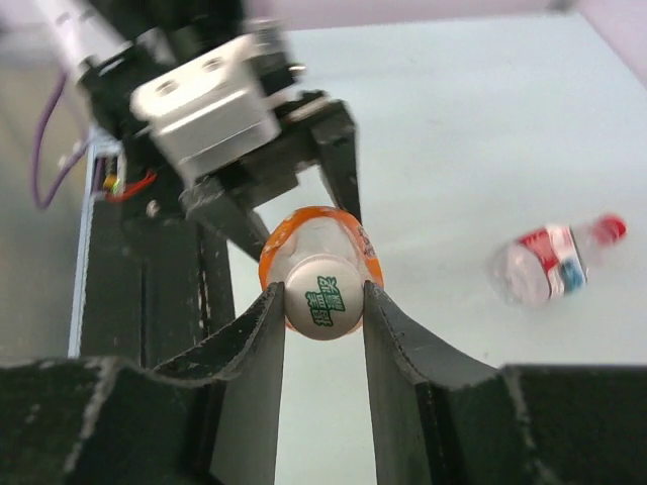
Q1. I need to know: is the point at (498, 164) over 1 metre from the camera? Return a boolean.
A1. false

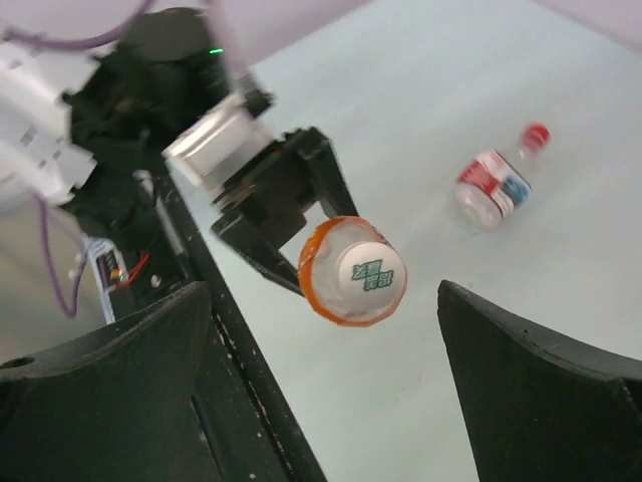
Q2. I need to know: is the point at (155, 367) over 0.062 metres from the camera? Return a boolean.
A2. true

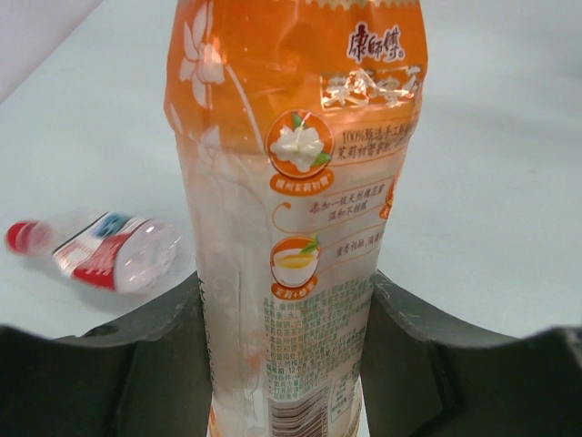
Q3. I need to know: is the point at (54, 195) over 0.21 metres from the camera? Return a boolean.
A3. true

